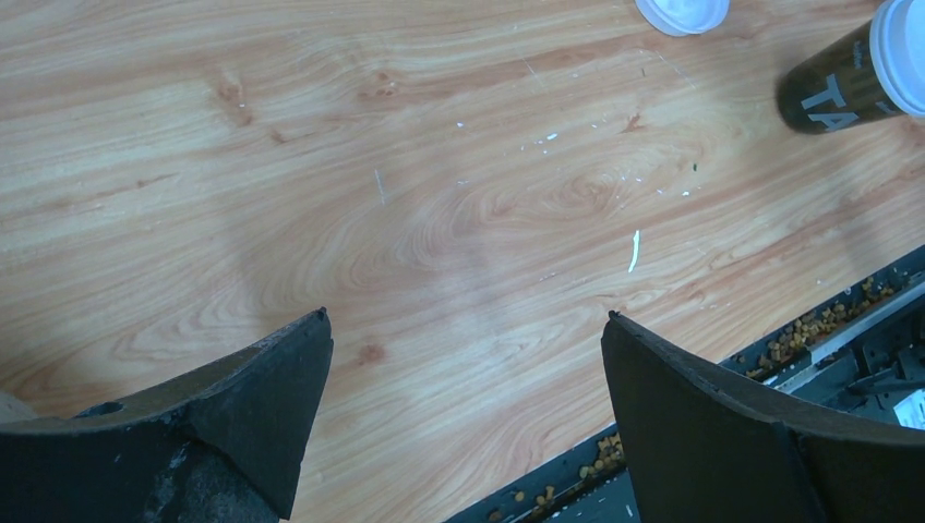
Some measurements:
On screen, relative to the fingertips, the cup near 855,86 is higher.
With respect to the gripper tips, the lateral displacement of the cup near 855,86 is 29.7 centimeters to the right.
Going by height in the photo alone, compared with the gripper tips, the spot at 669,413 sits lower.
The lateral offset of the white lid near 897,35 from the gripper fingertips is 30.2 centimeters to the right.
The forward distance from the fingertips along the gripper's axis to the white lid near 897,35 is 25.6 centimeters.
